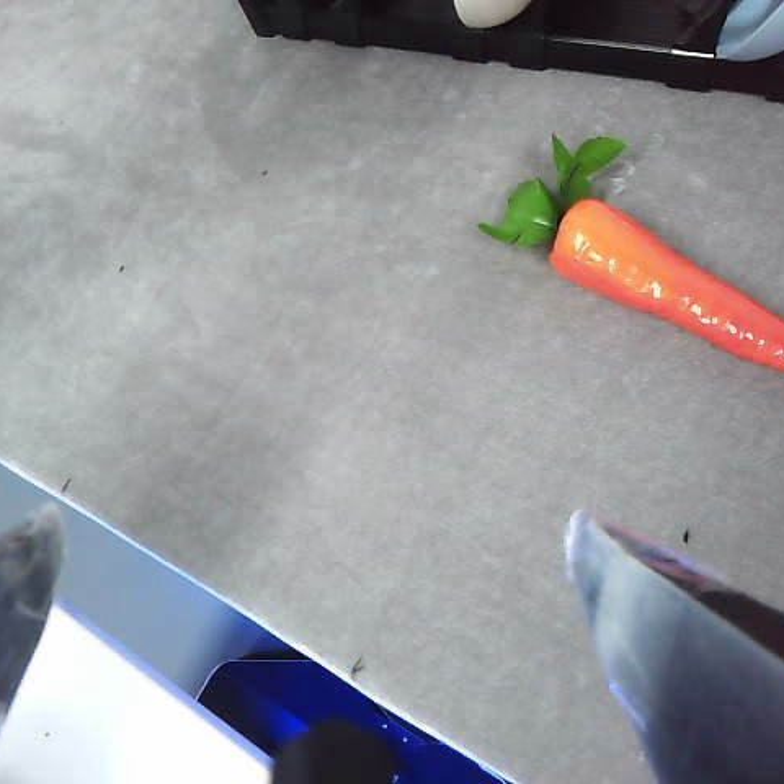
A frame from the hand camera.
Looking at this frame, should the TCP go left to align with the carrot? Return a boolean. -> False
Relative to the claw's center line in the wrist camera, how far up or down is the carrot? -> Estimate: 0.4 centimeters up.
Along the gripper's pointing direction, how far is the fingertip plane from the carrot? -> 24.6 centimeters from the fingertips.
